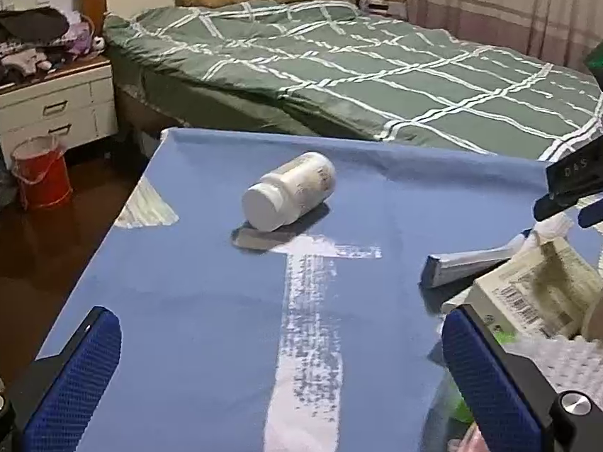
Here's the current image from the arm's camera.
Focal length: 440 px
If the red bucket located at (37,158) were pushed directly toward the centre of the photo, which way would it move in the image, left or right?
Answer:
right
If the red bucket located at (37,158) were knocked straight sideways toward the farther of the photo's left and right edges, which edge would it head for, right or left?
Answer:
right
